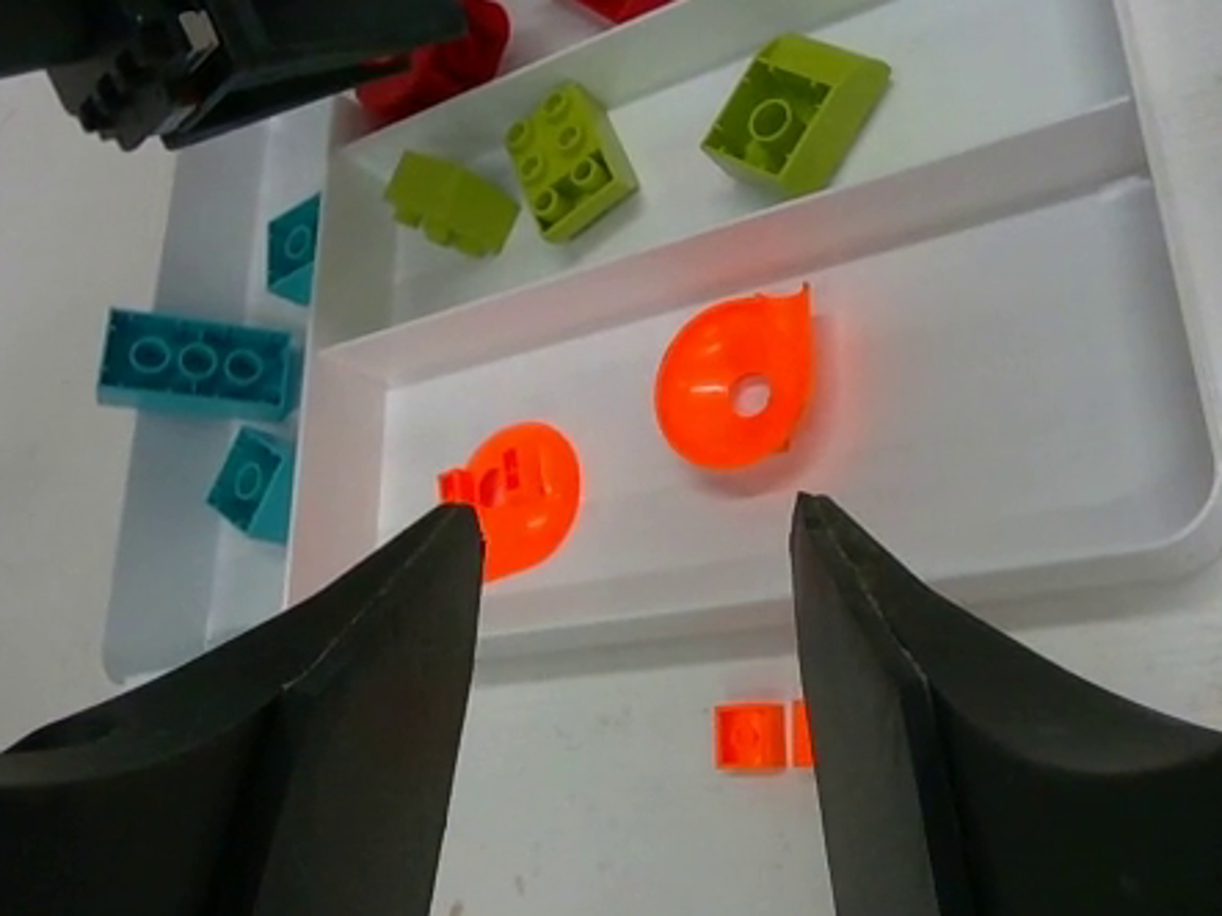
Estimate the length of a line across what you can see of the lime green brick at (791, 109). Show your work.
Physical size ≈ 3.8 cm
Edges: (743, 80), (852, 145)
Size in the image = √((852 - 743)² + (145 - 80)²) = 127 px
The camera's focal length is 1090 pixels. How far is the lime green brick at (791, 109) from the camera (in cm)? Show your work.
Depth = focal length · physical size / size in the image = 1090 · 3.8 / 127 = 32.6 cm
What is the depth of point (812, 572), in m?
0.124
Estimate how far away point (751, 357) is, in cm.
29.3
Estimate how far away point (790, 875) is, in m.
0.266
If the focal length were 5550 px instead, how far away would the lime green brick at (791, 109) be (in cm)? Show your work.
Depth = focal length · physical size / size in the image = 5550 · 3.8 / 127 = 166.1 cm
